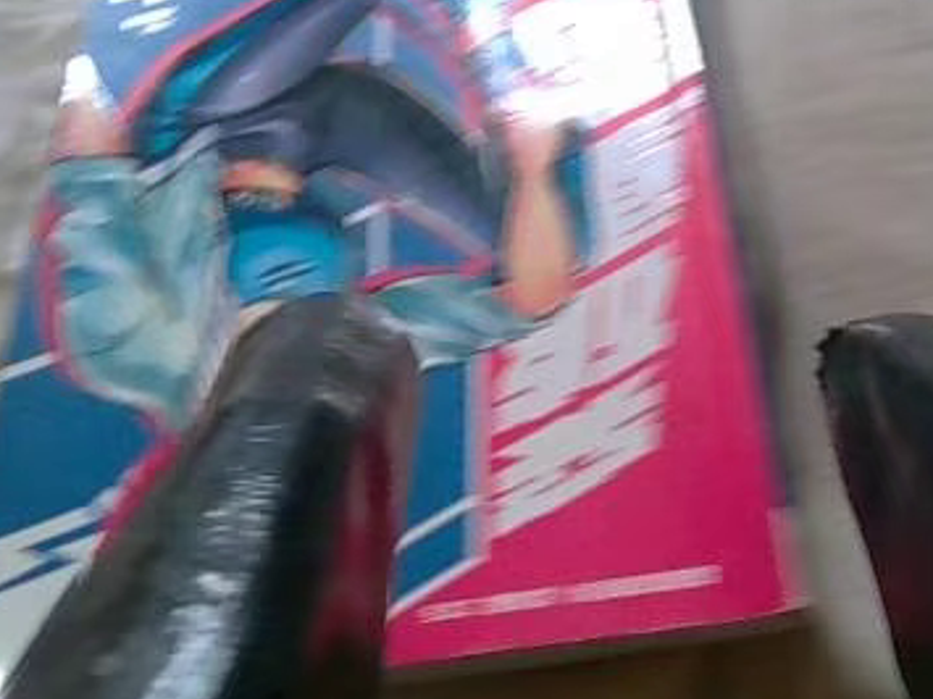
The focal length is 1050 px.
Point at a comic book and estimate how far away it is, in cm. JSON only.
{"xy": [403, 85], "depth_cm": 23.4}
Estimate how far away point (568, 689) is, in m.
0.17
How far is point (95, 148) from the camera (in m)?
0.23
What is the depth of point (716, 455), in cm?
17.7
